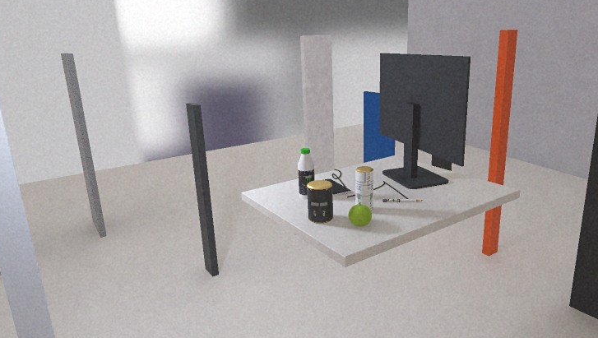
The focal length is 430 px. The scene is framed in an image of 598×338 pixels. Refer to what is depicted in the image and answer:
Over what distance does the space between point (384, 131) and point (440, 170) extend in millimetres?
273

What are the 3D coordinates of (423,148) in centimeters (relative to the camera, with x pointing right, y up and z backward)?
(44.1, 7.3, -150.1)

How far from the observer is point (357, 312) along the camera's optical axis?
2.373 metres

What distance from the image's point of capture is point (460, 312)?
2.320m

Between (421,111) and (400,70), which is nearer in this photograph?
(421,111)

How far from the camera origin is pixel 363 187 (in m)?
1.276

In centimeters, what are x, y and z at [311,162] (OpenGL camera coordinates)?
(4.3, 2.2, -140.6)

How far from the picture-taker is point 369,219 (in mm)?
1187

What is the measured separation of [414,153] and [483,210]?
1.046 feet

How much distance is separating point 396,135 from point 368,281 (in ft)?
4.258

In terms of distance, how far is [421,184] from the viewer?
1488 mm

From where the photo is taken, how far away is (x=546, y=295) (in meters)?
2.423

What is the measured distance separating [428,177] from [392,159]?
11.88 inches

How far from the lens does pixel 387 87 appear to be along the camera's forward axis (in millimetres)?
1682

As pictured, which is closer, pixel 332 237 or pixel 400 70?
pixel 332 237

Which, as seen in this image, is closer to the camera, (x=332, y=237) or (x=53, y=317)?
(x=332, y=237)

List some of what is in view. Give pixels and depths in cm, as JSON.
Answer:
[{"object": "can", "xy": [320, 201], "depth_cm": 121.9}, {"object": "monitor", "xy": [424, 111], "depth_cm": 146.6}, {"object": "bottle", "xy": [305, 172], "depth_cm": 140.4}]

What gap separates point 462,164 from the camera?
131.1 cm
